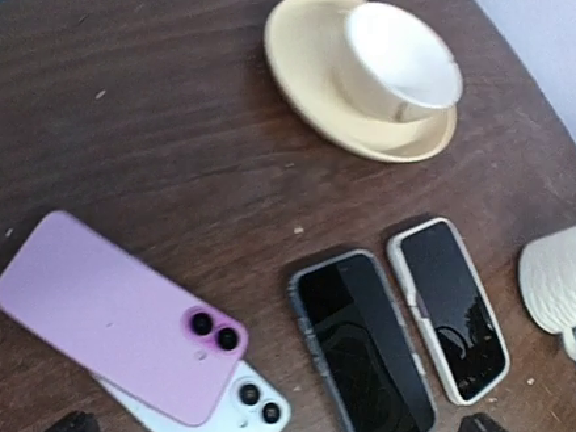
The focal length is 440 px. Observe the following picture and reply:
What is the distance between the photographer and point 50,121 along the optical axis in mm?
276

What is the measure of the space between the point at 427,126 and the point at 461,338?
0.654 ft

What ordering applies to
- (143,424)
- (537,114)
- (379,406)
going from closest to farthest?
(143,424)
(379,406)
(537,114)

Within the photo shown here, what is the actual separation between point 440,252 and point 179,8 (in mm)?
313

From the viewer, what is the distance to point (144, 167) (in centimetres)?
29.3

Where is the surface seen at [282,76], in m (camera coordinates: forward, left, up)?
(0.340, 0.004, 0.111)

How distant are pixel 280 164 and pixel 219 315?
5.20 inches

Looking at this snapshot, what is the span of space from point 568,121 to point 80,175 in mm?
711

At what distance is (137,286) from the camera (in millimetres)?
246

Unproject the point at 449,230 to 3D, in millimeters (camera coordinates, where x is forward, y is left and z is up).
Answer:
(369, -141, -13)

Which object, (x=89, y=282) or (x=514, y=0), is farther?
(x=514, y=0)

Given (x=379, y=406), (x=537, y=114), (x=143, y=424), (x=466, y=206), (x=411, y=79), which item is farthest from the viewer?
(x=537, y=114)

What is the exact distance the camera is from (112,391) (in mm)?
226

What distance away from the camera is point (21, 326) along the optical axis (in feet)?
0.73

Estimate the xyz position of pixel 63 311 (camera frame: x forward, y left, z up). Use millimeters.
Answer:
(224, 126, -54)

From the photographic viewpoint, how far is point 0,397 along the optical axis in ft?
0.66

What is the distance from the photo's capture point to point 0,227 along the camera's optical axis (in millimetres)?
237

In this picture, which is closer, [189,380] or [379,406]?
[189,380]

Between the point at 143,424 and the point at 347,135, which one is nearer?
the point at 143,424

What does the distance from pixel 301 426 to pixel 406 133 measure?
0.882 feet

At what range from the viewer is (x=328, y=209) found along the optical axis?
341 millimetres

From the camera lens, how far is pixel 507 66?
0.57 m
